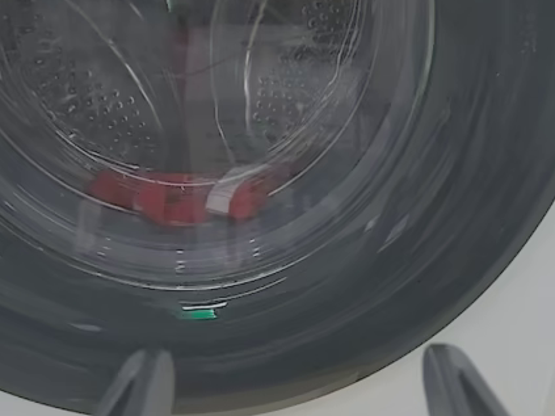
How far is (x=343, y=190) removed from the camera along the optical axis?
0.414 metres

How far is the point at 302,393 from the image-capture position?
1.333ft

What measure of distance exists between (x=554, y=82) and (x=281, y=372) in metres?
0.229

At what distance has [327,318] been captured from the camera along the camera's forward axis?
391 millimetres

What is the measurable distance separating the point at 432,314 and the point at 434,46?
6.29 inches

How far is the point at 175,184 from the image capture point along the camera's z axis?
442mm

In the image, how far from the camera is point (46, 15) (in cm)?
39.9

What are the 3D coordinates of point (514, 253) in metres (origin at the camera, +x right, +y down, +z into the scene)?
(0.146, 0.028, 0.388)

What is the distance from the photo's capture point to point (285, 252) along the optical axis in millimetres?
406

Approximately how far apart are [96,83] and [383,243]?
208 mm

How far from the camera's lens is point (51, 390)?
408mm

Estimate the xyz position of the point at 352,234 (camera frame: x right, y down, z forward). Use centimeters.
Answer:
(4.8, 1.7, 40.1)

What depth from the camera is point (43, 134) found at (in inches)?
16.32

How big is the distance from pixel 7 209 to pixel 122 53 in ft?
0.394

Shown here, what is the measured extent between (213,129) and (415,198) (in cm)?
14.4

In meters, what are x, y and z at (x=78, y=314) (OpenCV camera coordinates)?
(-0.125, 0.067, 0.401)

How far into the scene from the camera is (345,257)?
39.4 cm

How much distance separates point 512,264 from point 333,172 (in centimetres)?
13.4
